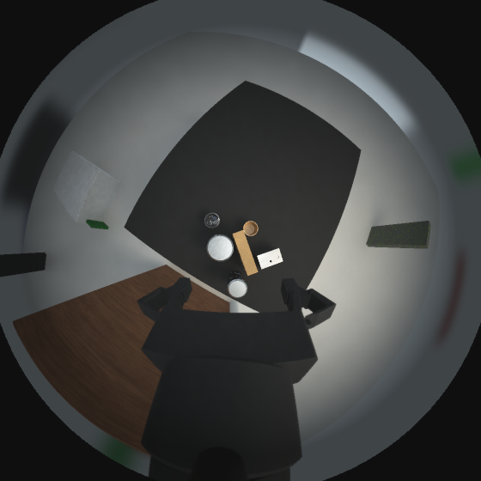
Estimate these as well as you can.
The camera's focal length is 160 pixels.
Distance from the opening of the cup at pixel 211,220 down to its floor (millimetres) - 34 mm
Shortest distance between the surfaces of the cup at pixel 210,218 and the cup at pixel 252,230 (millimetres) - 77 mm
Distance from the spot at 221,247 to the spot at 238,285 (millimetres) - 111 mm
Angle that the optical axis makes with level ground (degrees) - 86°
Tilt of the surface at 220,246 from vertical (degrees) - 90°
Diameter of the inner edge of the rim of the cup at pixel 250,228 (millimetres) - 44 mm
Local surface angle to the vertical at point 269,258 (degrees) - 88°
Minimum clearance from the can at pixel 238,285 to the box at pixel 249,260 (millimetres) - 14 mm
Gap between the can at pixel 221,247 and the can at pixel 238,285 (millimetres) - 53 mm
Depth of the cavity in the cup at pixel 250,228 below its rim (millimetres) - 36 mm
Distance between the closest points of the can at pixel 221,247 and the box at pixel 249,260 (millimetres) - 9 mm
